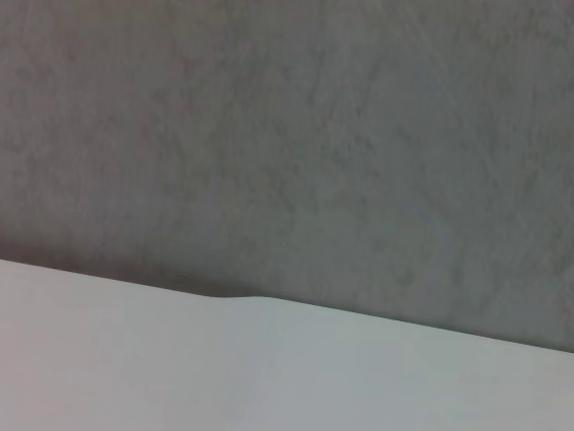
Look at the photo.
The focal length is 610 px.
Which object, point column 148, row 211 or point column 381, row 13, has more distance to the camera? point column 148, row 211
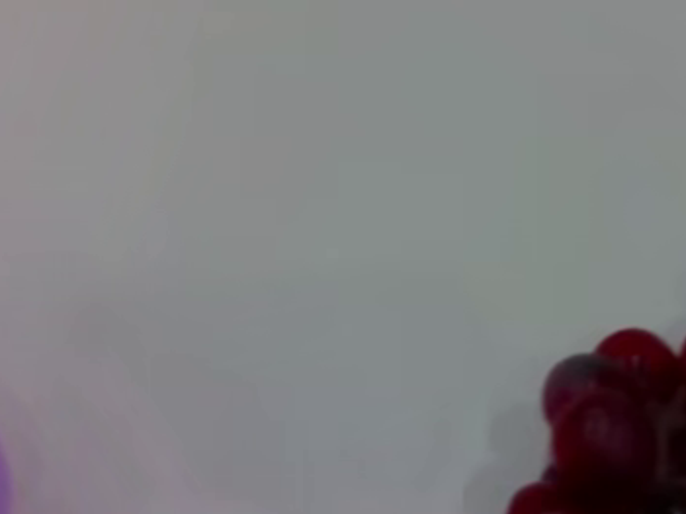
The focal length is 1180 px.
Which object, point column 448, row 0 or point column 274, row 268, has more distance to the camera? point column 448, row 0
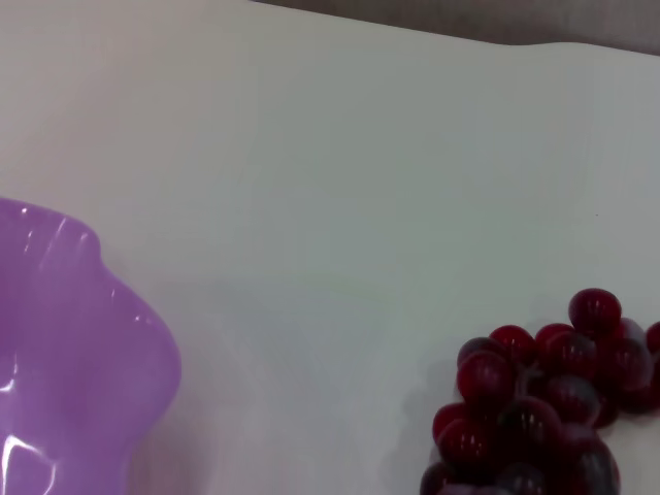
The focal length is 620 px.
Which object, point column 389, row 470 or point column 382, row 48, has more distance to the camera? point column 382, row 48
